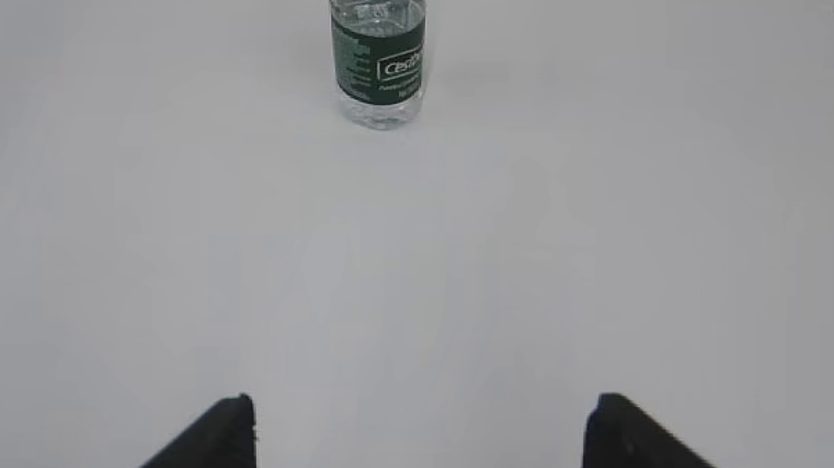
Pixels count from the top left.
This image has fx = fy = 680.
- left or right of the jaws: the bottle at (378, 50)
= left
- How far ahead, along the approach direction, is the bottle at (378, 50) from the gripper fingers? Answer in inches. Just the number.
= 13.1
